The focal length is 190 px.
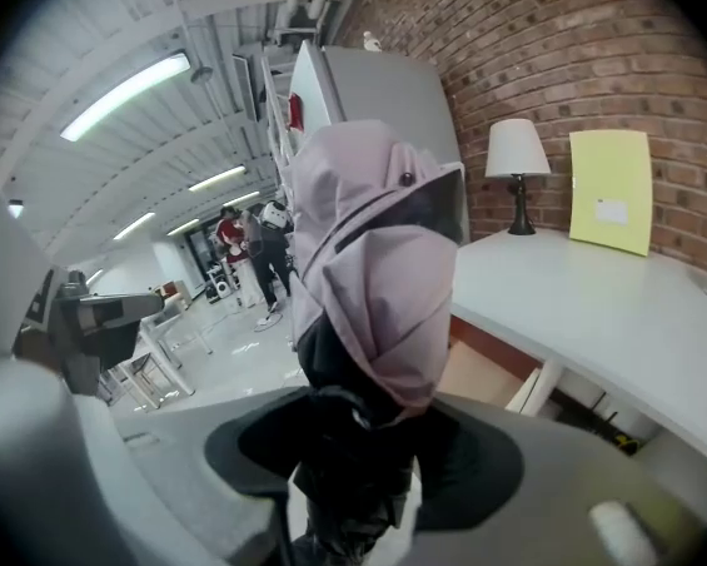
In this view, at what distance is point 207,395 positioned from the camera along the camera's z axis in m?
1.238

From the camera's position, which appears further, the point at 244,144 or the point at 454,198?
the point at 244,144

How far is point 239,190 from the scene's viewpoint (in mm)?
3991

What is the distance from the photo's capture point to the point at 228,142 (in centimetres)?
270.7

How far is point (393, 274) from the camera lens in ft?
0.224

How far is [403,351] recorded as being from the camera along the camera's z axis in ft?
0.217

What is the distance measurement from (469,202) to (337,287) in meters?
0.980

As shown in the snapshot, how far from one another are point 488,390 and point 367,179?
0.494m

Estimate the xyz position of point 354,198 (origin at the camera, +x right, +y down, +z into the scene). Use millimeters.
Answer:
(0, -35, 75)

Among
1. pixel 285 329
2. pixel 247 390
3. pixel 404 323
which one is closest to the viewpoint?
pixel 404 323

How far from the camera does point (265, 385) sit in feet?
4.018

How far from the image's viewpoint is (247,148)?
10.637ft

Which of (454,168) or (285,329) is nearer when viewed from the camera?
(454,168)

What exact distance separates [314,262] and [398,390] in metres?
0.064

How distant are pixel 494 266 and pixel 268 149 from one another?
5.117m

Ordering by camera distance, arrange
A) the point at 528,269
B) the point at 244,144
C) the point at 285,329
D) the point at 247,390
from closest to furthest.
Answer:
the point at 528,269 < the point at 247,390 < the point at 285,329 < the point at 244,144

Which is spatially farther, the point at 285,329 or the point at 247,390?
the point at 285,329

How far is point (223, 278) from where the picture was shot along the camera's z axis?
13.283ft

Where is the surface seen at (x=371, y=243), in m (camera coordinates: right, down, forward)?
(0.006, -0.015, 0.068)

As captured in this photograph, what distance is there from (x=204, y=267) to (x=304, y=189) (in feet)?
18.016

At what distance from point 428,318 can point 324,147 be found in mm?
90

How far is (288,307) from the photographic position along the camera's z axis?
243.9cm

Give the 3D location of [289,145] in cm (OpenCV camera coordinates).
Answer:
(-34.4, -73.7, 87.8)
